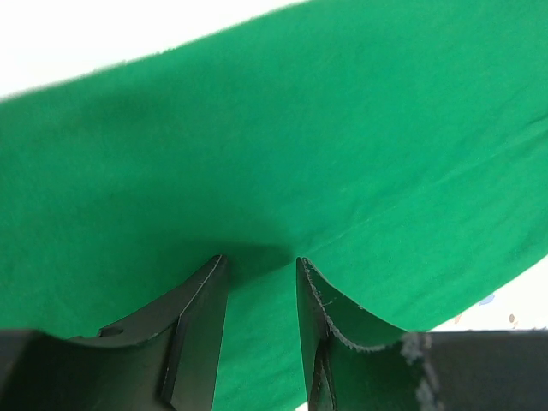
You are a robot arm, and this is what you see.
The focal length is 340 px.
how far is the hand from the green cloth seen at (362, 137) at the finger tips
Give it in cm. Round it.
8 centimeters.
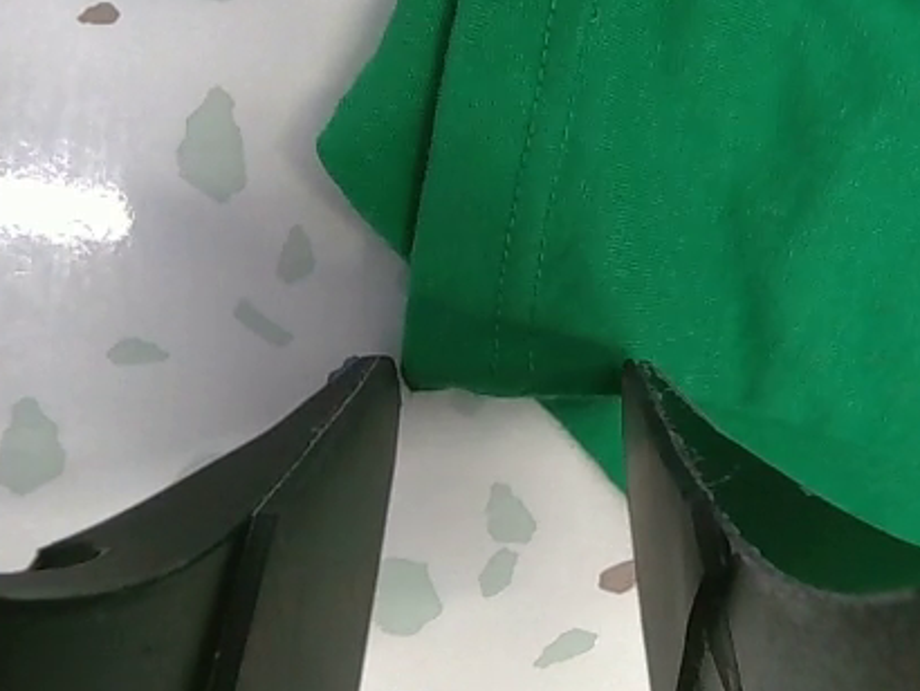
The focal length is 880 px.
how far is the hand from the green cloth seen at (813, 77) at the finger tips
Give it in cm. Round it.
7 centimeters.
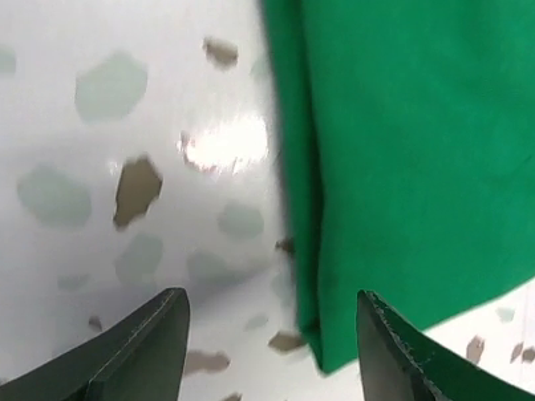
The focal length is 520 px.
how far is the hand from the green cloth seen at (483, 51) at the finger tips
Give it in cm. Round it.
11 centimeters.
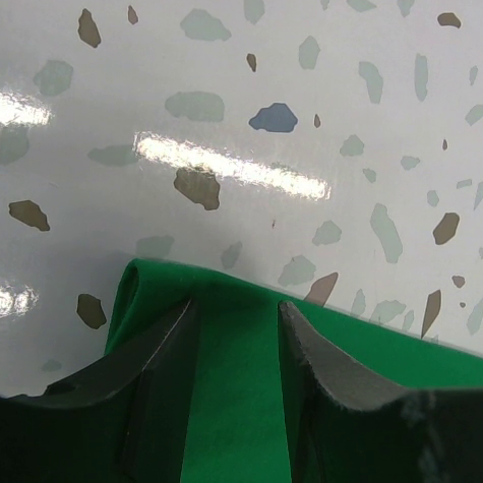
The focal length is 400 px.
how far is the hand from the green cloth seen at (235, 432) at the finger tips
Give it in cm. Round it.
7 centimeters.
